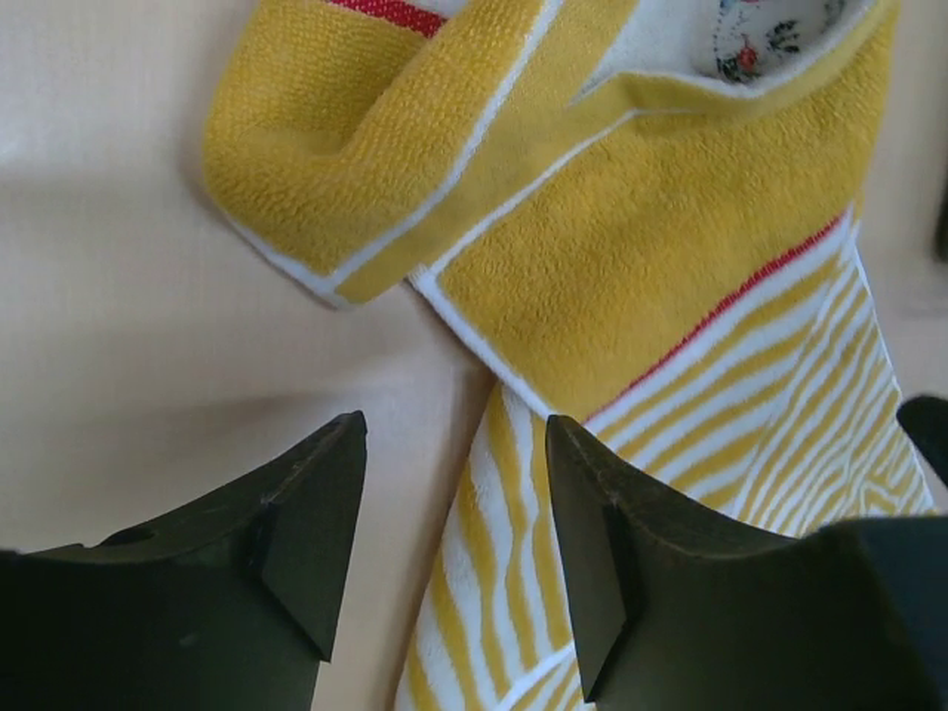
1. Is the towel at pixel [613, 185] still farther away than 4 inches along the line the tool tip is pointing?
no
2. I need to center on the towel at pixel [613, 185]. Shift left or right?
right
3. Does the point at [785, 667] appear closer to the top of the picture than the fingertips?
no
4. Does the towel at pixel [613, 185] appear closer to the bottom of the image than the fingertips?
no
